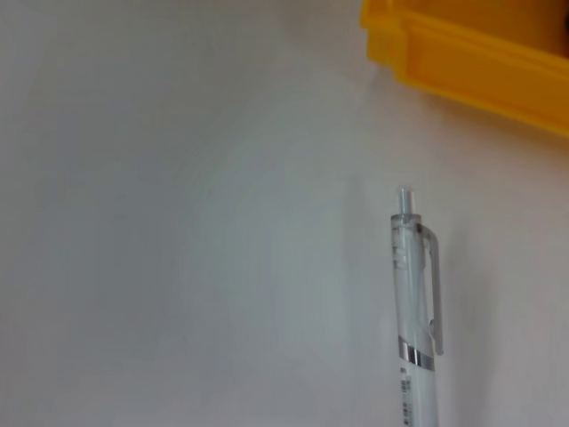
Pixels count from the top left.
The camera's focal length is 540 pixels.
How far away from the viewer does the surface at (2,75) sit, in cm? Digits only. 27
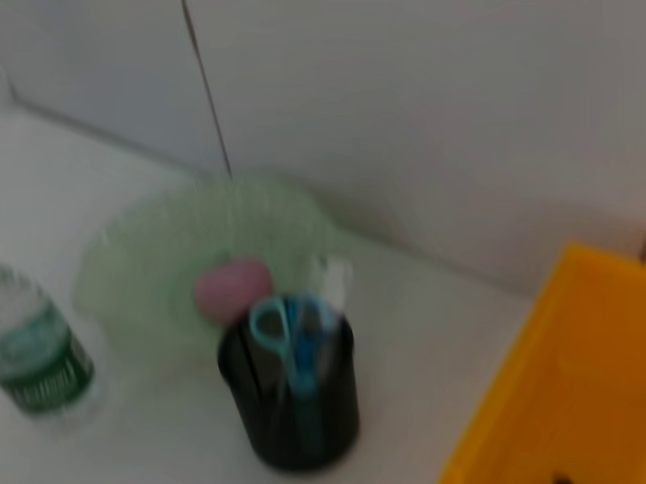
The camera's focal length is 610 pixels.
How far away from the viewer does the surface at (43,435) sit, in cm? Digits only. 47
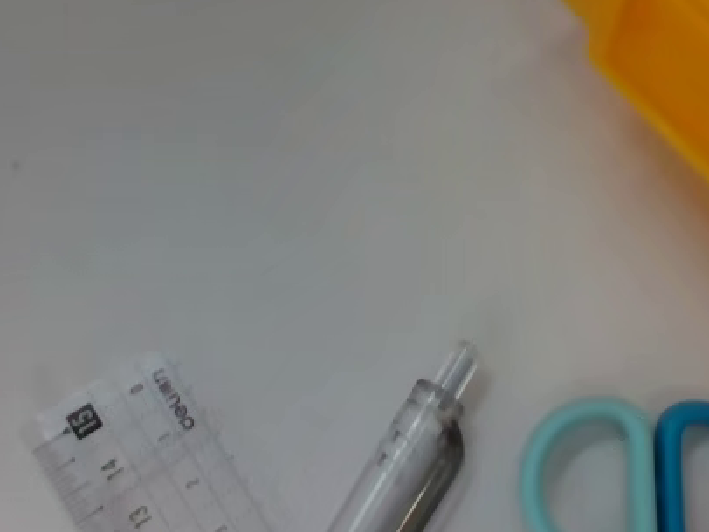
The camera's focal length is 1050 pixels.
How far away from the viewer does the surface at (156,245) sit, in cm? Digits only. 23
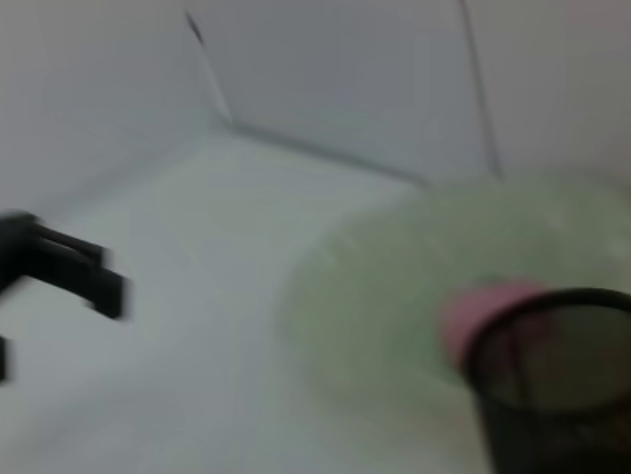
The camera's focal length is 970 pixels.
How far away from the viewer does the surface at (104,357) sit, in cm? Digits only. 70
